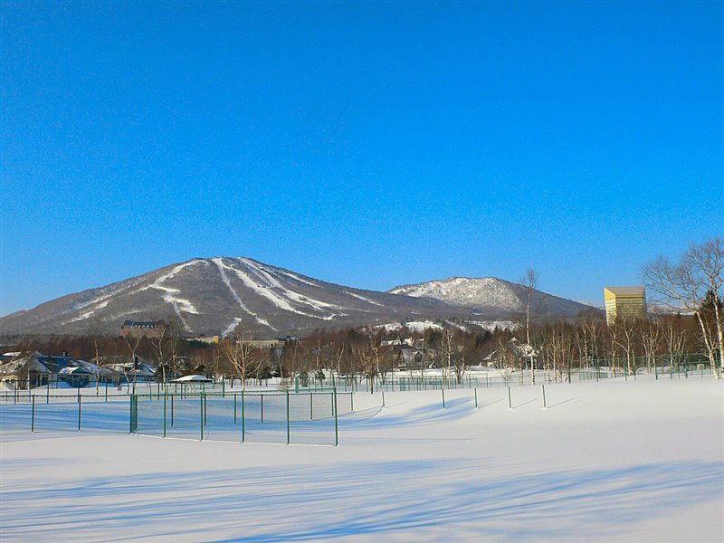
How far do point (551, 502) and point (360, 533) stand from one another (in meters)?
4.02

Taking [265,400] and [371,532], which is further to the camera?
[265,400]

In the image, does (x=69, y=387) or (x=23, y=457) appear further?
(x=69, y=387)

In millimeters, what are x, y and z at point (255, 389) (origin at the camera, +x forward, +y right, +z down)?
(58000, -9802, 10887)

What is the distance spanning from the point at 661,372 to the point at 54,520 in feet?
168

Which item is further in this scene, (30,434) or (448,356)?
(448,356)

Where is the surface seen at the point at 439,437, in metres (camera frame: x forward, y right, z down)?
(25.61, 3.15, 6.76)

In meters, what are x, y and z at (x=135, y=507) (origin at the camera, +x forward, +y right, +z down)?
(11.73, -4.23, 4.40)

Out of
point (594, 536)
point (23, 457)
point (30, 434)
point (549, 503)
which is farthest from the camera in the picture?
point (30, 434)

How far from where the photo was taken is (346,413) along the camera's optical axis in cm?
4016

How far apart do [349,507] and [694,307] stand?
4199 cm

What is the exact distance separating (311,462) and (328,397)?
27793 mm

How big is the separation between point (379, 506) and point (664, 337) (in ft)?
234

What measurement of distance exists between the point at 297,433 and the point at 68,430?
10.3 meters

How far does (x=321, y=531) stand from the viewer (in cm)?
970

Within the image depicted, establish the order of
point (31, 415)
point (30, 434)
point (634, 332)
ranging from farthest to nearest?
point (634, 332) > point (31, 415) > point (30, 434)

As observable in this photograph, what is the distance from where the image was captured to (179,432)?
2870 cm

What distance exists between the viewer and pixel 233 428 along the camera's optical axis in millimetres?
31516

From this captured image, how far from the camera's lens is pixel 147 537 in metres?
9.55

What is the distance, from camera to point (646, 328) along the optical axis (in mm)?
77312

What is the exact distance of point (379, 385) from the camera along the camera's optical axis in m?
60.3

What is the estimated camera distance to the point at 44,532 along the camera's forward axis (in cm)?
987

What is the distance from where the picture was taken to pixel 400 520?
10.3m
